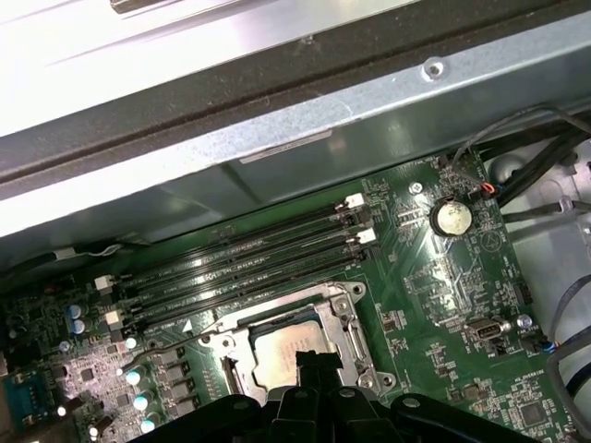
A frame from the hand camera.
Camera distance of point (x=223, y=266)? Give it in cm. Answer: 21.7 centimeters.
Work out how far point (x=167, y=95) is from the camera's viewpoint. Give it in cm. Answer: 7.0 centimeters.
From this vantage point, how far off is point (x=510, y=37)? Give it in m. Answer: 0.070 meters.
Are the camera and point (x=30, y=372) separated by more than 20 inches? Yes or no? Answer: No.
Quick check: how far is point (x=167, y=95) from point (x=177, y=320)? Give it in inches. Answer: 6.8 inches.
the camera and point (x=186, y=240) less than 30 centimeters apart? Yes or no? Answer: Yes.
